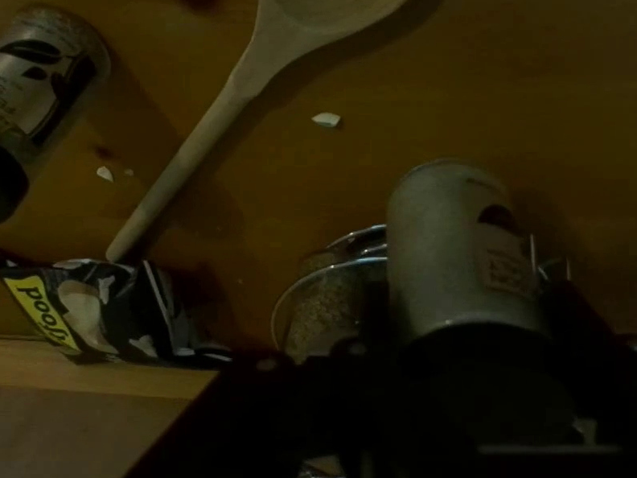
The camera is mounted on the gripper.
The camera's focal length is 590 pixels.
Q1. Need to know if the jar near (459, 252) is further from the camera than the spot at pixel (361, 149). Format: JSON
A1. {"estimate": false}

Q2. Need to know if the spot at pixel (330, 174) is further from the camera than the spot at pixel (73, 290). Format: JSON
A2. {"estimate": false}

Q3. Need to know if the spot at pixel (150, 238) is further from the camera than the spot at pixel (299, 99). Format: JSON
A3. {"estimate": true}

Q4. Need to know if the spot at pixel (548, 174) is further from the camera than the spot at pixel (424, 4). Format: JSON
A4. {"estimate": true}

